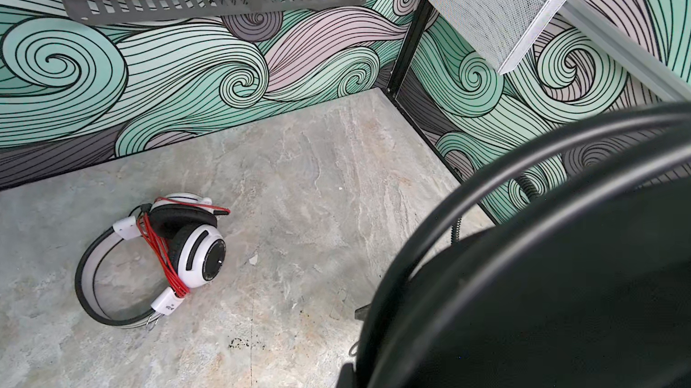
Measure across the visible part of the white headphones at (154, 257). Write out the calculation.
Physical size ≈ 16.0 cm
Opposite edges: (123, 219), (185, 294)
Size in pixels = √((185 - 123)² + (294 - 219)²) = 97 px
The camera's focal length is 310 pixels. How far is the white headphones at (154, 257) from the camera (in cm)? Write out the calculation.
Distance = focal length × physical size / size in pixels = 310 × 16.0 / 97 = 51.1 cm
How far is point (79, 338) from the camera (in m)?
0.454
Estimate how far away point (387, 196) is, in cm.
74.5
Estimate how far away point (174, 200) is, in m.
0.496
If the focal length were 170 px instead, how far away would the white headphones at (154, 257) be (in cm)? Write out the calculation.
Distance = focal length × physical size / size in pixels = 170 × 16.0 / 97 = 28.0 cm
